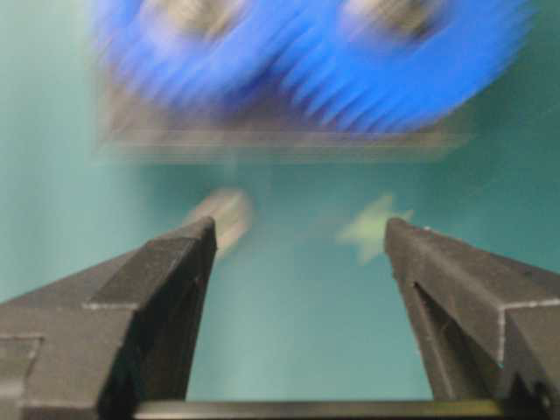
pixel <208, 67> z distance from camera - 19.4 centimeters
point-to-point distance pixel <229, 369>–pixel <82, 202> - 9.6 centimeters
farther object (pixel <62, 345> | pixel <229, 369>) - Pixel <229, 369>
depth of pixel <257, 340> - 25.0 centimeters
pixel <59, 388> depth from viewpoint - 7.8 centimeters
measured depth of pixel <82, 202> - 24.2 centimeters
depth at pixel <369, 311> - 25.1 centimeters
